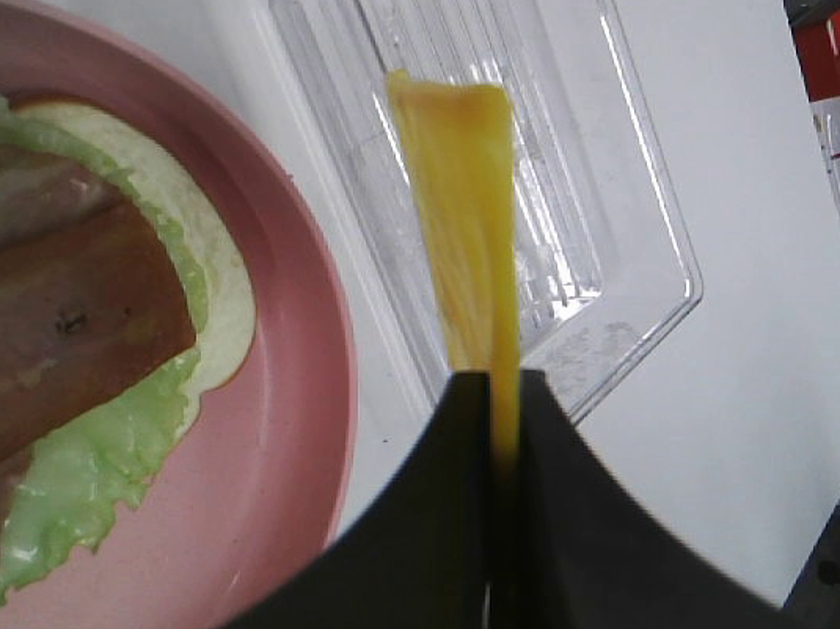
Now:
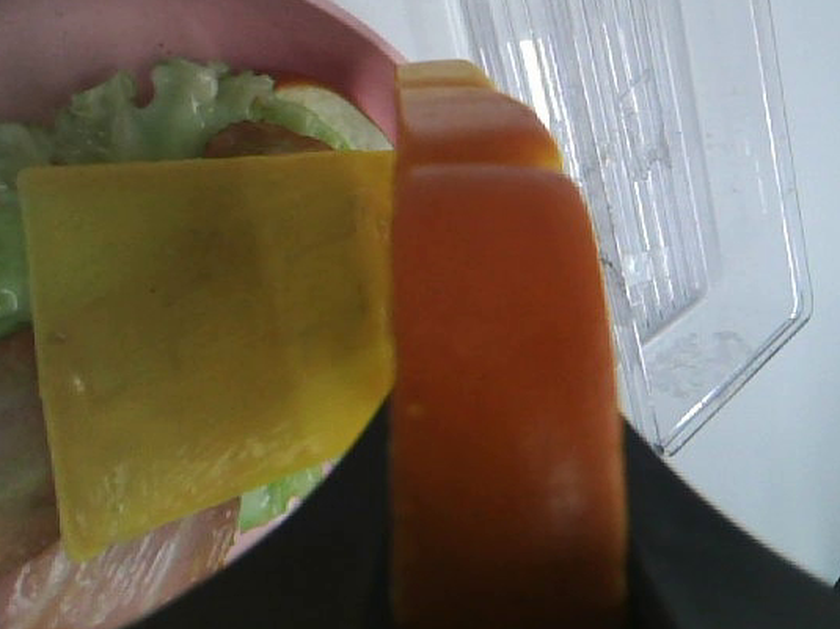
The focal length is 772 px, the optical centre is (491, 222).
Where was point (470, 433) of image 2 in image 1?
moved
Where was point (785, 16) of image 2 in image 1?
[659, 3]
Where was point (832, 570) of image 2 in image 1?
[792, 561]
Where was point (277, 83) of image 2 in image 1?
[17, 102]
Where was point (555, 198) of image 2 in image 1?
moved
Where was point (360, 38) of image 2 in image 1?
[115, 49]
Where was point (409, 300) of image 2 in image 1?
moved
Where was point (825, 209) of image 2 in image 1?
[731, 192]
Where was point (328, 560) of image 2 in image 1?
on the gripper
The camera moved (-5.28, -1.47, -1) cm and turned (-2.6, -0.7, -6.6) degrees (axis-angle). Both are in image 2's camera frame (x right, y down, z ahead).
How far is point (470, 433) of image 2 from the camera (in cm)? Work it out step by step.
In image 1: it moved, so can't triangulate
Depth ~ 6.4 cm
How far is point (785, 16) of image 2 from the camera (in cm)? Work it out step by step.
In image 1: (659, 3)
Lens distortion: small
With the camera's turn undone = (659, 3) rotated by (2.6, 0.7, 6.6) degrees = (698, -14)
Parallax in x = 698 - 785 = -87 px
Pixels from centre = 698 - 491 = 207 px
Depth = (focal length * move right - pixels from centre * move ahead) / parallax = (772 * (-5.28) - 207 * (-1)) / (-87) = (-4076.16 - (-207)) / (-87) = -3869.16 / (-87) = 44.5 cm
